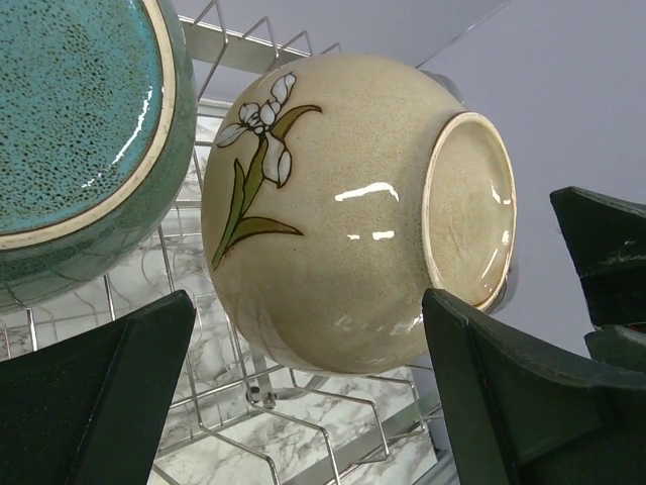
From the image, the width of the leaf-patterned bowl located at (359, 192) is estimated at 163 millimeters.
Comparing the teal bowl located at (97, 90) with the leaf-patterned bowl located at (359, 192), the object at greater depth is the leaf-patterned bowl.
